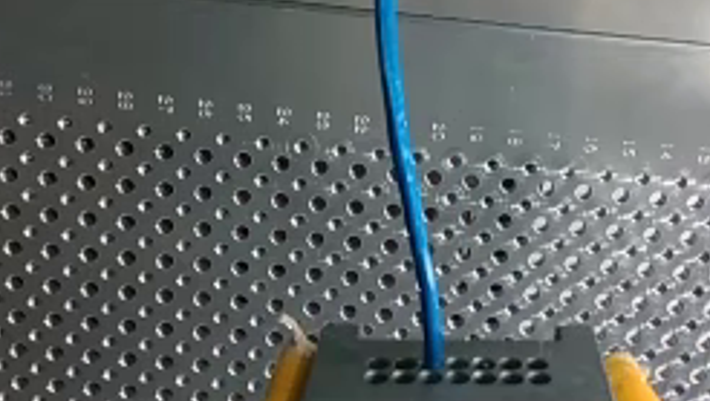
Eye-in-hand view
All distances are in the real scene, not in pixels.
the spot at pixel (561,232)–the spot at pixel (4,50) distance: 29.7 centimetres
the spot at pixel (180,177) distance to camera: 46.8 centimetres
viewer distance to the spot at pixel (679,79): 42.9 centimetres
